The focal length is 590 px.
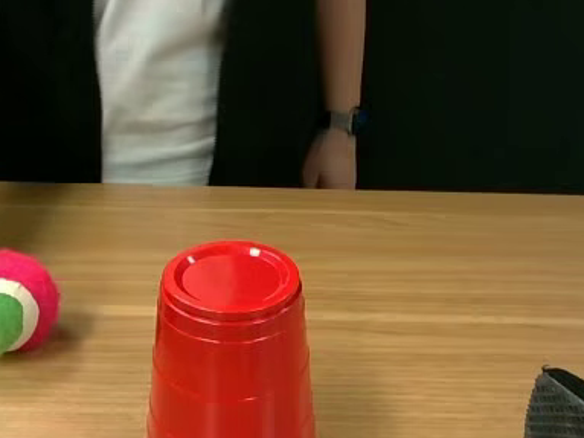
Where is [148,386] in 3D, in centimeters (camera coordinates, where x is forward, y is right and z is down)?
(35.9, -8.7, 10.2)

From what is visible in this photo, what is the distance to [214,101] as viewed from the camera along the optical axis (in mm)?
653

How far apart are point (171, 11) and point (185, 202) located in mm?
197

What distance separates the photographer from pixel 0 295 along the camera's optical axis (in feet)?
1.123

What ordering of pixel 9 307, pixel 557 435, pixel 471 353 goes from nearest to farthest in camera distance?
1. pixel 557 435
2. pixel 9 307
3. pixel 471 353

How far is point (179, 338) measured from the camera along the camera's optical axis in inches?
9.88

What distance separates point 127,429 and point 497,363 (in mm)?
236

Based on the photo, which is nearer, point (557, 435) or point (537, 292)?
point (557, 435)

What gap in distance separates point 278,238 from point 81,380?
22.8 centimetres

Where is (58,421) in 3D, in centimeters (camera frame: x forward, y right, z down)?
(33.0, -13.2, 11.5)

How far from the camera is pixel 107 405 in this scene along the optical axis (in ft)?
1.130

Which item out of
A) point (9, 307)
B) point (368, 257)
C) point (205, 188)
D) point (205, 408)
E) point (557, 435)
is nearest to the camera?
point (557, 435)

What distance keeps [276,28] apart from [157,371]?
45.7cm

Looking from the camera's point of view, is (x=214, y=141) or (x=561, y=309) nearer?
(x=561, y=309)

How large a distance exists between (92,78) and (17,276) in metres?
0.322

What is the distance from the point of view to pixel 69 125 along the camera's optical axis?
2.084ft

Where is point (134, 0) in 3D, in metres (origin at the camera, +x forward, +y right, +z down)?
(0.583, -0.160, -0.224)

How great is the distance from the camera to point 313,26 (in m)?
0.661

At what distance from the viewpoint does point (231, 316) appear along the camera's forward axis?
24.4cm

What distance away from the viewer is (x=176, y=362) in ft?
0.836

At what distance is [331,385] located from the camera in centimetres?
37.1

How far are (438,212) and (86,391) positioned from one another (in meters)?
0.380

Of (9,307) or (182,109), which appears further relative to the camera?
(182,109)
